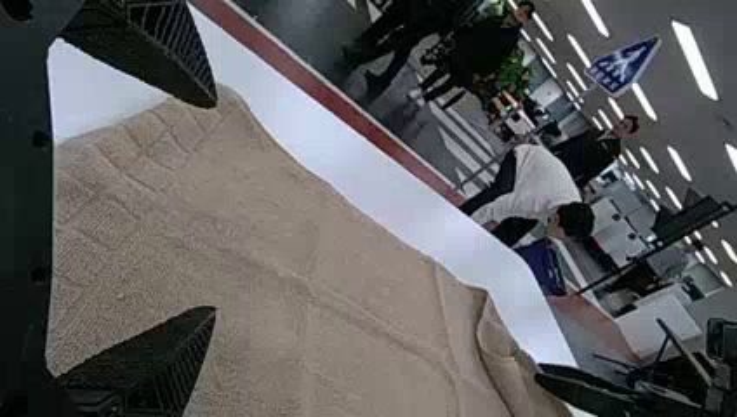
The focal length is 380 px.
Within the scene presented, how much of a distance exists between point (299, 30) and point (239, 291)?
141.20 inches

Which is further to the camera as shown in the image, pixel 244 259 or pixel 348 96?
pixel 348 96

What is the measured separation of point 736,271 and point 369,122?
6.550m

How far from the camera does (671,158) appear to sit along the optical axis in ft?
20.464

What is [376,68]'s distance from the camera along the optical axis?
15.098ft

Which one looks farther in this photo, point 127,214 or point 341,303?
point 341,303

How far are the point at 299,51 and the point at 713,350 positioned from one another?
125.00 inches

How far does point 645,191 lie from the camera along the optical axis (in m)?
6.613

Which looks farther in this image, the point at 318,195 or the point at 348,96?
the point at 348,96

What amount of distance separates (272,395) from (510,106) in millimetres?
7051

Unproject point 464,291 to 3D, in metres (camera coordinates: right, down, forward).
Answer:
(0.145, 0.127, 0.568)

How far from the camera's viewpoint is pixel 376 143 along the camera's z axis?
3044 millimetres

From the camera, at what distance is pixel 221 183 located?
13.19 inches

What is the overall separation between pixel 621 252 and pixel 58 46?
8027 millimetres

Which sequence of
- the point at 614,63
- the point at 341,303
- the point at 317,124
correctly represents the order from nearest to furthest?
the point at 341,303
the point at 317,124
the point at 614,63

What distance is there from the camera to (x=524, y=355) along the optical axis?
19.92 inches

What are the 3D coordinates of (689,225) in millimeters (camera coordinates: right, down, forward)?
(3736, 211, 4342)

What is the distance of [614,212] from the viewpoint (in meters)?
6.769

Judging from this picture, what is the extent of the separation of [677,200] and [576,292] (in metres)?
2.989

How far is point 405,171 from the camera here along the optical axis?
2.303 feet

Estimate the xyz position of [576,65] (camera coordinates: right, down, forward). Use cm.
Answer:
(349.7, -239.2, 629.2)

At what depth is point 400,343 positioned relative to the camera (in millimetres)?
382

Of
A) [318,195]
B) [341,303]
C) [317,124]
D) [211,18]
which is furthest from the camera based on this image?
[211,18]
